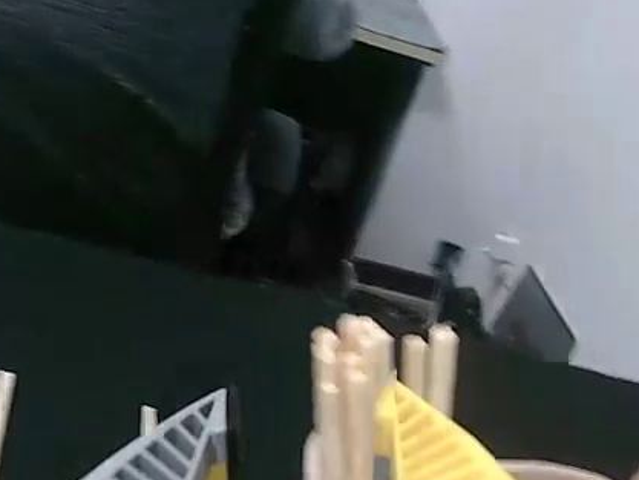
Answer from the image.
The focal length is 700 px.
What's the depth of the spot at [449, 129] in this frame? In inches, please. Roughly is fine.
63 in

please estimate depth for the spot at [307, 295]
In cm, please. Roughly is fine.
52 cm

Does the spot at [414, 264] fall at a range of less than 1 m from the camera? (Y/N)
N

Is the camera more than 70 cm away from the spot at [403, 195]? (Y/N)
Y

